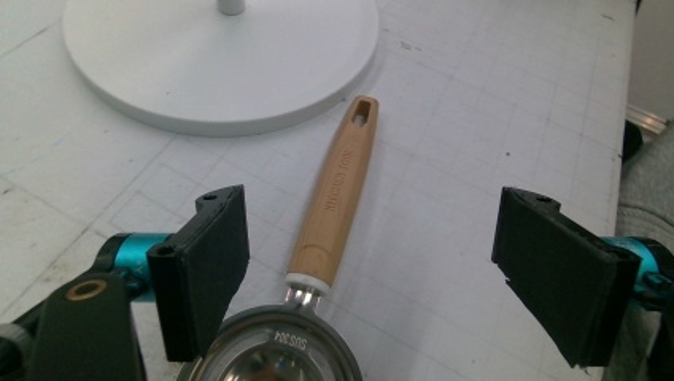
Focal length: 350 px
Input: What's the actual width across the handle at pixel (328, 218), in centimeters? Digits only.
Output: 2.3
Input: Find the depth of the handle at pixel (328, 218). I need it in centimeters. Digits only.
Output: 16.2
